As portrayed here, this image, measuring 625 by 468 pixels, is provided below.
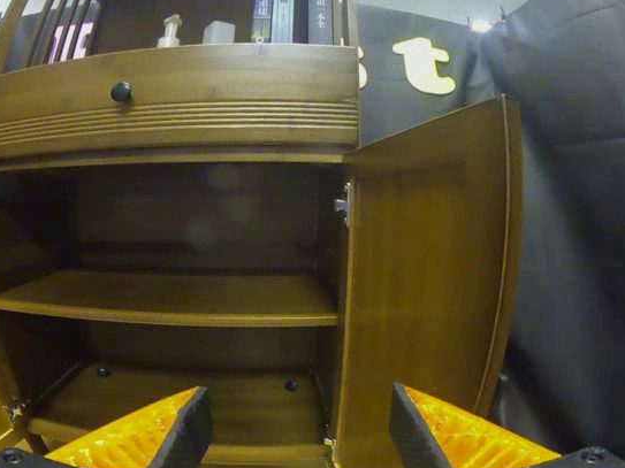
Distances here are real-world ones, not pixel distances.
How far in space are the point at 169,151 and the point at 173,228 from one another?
0.351 metres

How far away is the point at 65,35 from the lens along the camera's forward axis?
53.2 centimetres

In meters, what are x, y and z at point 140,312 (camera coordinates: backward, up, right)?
(-0.416, -0.111, -0.214)

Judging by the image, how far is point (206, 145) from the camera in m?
0.397

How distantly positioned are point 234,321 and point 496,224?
351 mm

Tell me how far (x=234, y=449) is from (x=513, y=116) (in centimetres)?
61.5

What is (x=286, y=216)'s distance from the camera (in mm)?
743

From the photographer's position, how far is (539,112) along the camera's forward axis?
2.718 feet

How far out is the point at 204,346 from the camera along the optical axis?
75.9cm

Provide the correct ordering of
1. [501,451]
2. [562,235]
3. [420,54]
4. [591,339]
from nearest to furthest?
[501,451] < [591,339] < [562,235] < [420,54]

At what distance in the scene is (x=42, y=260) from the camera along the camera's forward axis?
0.552m

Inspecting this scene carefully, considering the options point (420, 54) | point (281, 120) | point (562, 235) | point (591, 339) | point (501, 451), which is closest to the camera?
point (501, 451)

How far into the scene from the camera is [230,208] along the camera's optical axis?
724 millimetres

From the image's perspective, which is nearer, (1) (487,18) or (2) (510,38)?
(2) (510,38)

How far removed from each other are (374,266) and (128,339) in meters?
0.667

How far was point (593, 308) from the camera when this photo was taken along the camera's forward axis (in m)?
0.662

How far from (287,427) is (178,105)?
23.58 inches

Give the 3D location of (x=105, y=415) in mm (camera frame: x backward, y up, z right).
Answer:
(-516, -376, -375)

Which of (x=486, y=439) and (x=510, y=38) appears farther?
(x=510, y=38)

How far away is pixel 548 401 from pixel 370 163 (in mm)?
886

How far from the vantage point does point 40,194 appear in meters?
0.545

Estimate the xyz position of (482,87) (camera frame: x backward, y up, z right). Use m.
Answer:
(-1.076, 0.568, 0.586)

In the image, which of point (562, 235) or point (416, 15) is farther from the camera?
point (416, 15)
